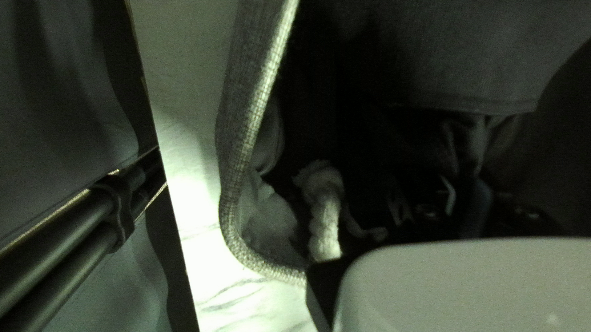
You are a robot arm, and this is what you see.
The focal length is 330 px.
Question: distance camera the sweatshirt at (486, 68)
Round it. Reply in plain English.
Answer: The distance between the lens and the sweatshirt at (486, 68) is 0.13 meters.

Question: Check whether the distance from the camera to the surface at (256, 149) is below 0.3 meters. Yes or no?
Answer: yes

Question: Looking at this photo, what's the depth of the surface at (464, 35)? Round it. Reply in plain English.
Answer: The surface at (464, 35) has a depth from the camera of 0.13 meters.

